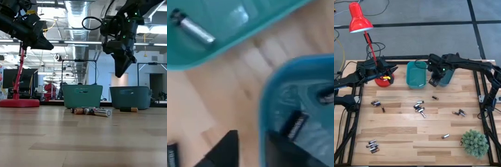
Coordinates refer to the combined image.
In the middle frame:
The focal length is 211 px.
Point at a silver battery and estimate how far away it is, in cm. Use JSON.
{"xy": [192, 25], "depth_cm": 20.6}
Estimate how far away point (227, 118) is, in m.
0.223
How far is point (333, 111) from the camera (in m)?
0.211
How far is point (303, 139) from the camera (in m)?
0.216
